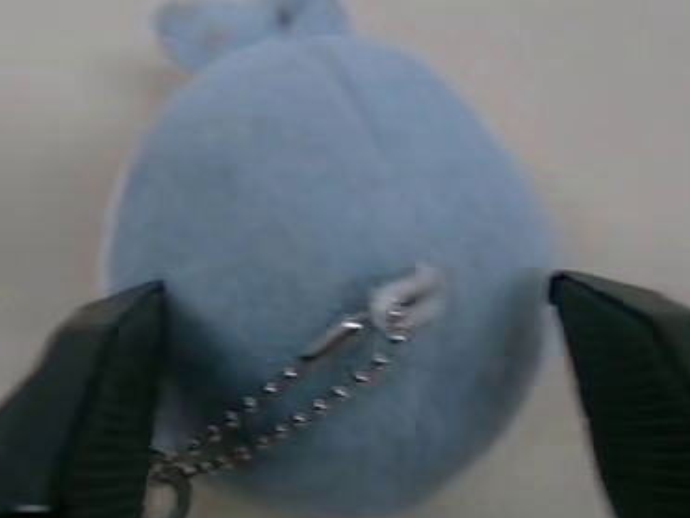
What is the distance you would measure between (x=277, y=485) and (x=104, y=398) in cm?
3.3

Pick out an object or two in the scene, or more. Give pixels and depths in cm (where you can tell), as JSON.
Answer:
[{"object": "metal chain", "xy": [262, 414]}, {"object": "small blue-and-white plush charm", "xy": [316, 203], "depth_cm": 9.5}]

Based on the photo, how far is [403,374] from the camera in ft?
0.310

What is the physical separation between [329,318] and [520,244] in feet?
0.105

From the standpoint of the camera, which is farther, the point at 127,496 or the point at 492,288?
the point at 492,288

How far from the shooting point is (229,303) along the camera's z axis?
0.094m

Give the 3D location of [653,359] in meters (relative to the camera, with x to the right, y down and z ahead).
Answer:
(0.032, 0.011, 0.079)

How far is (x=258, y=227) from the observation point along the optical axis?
0.312ft

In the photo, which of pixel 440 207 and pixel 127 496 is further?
pixel 440 207

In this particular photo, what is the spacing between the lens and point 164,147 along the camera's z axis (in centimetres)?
10.6

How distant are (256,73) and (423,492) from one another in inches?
2.52

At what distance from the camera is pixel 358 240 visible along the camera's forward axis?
0.094 m

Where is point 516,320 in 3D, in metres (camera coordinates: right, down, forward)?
(0.024, 0.009, 0.103)

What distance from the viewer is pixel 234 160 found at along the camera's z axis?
0.325 feet

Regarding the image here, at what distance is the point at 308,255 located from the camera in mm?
93

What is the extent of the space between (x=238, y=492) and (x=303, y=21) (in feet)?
0.291

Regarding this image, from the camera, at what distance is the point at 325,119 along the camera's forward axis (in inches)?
3.95
